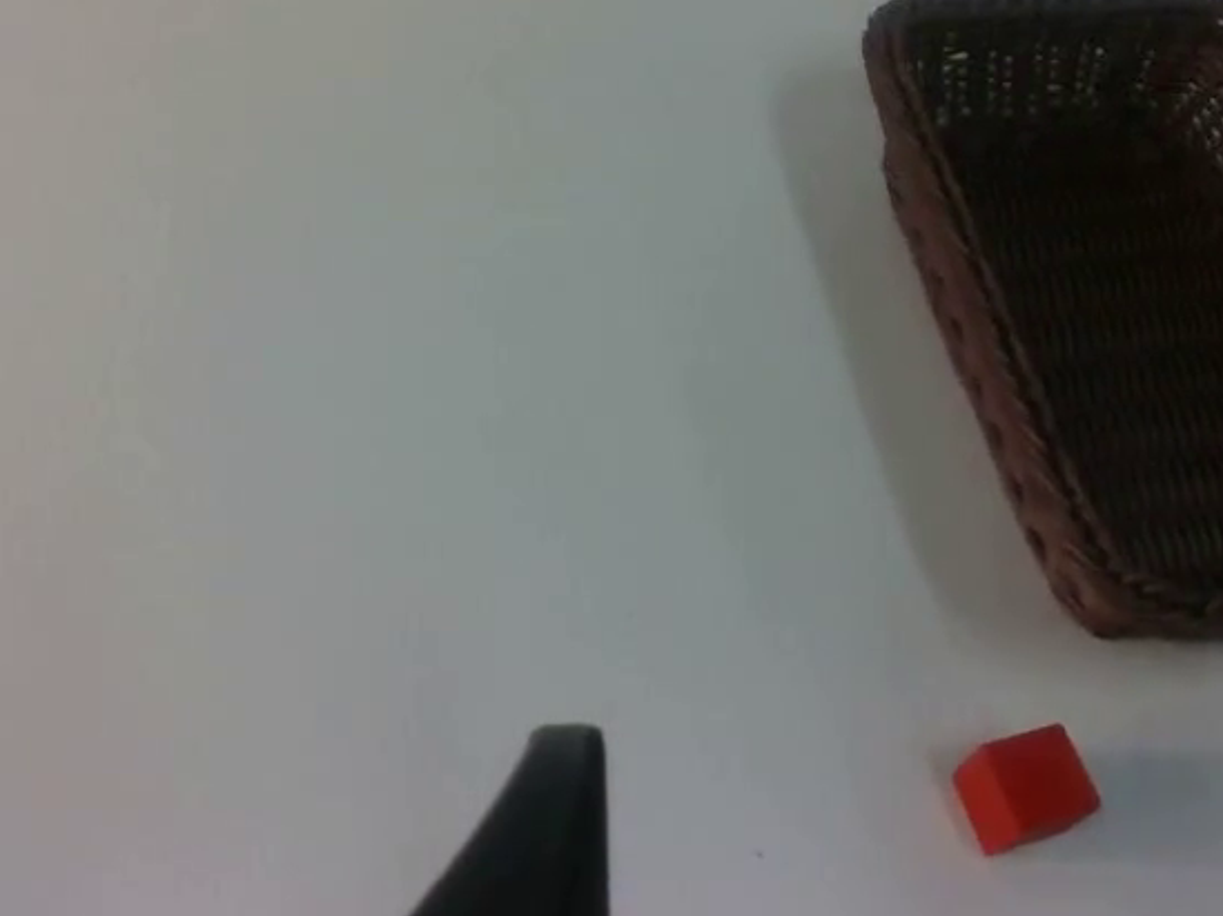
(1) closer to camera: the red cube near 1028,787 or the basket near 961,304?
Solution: The red cube
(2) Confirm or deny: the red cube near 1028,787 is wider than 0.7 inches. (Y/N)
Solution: Y
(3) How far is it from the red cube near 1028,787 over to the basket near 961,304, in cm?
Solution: 18.6 centimeters
